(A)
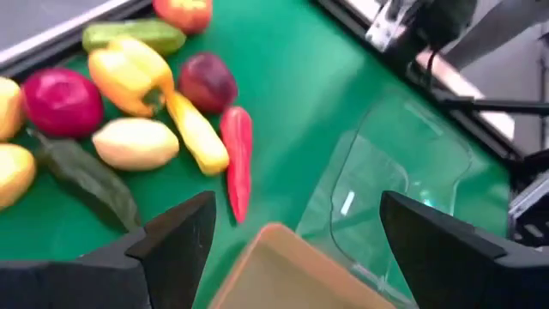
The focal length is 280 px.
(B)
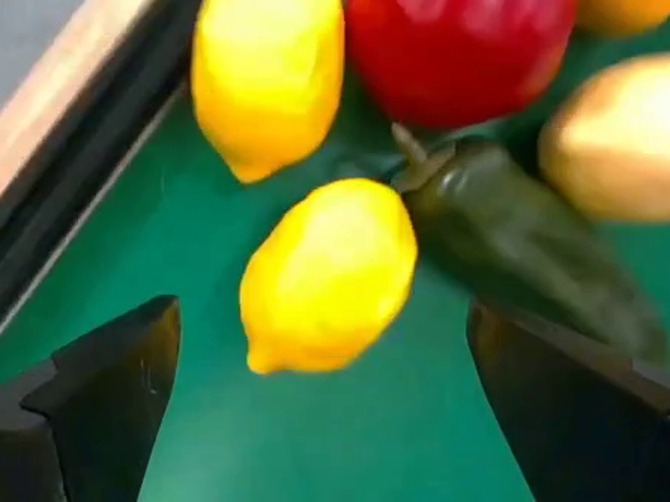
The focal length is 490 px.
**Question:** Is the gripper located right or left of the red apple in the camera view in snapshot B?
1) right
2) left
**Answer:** 2)

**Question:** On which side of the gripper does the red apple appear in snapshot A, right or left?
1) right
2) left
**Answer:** 2)

